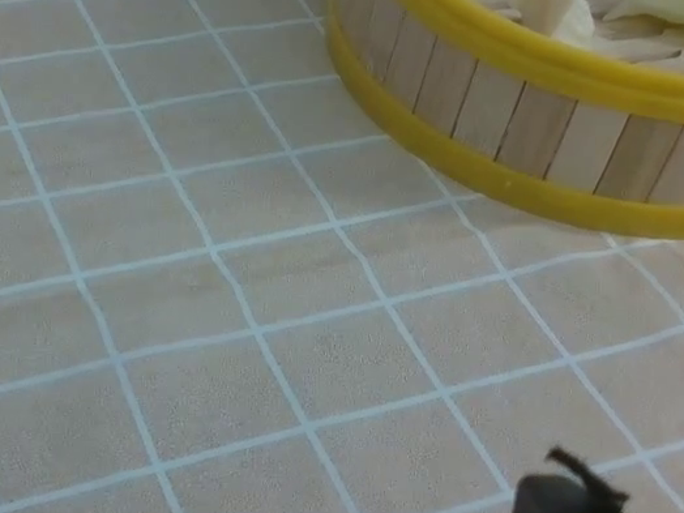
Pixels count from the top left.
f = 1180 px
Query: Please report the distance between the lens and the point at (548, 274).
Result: 42.3 cm.
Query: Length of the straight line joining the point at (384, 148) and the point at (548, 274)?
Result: 8.0 cm.
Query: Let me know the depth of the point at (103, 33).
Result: 47.3 cm.
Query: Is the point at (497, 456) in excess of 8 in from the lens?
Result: Yes.
